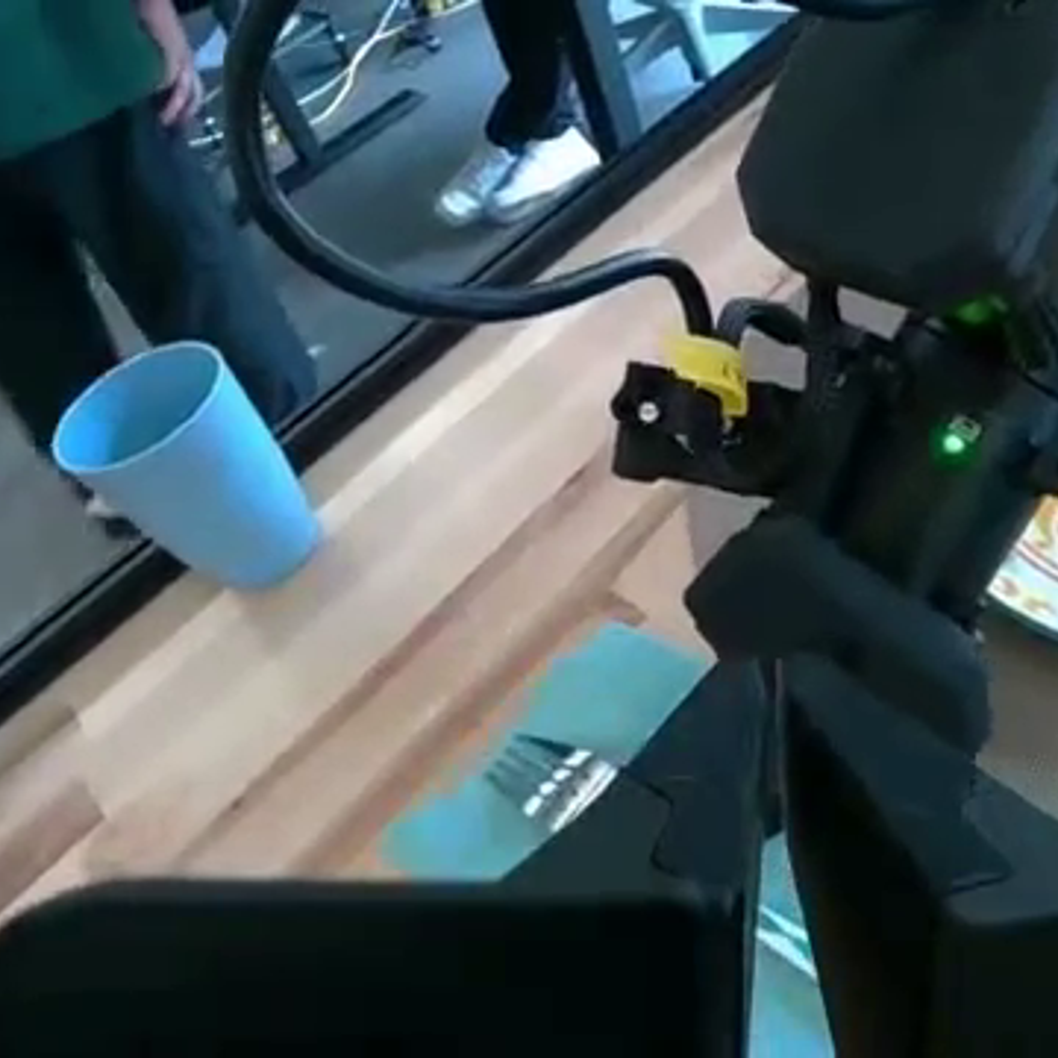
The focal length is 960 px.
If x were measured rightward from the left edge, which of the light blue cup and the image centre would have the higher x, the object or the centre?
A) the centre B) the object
A) the centre
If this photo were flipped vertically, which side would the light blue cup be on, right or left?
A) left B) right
A) left
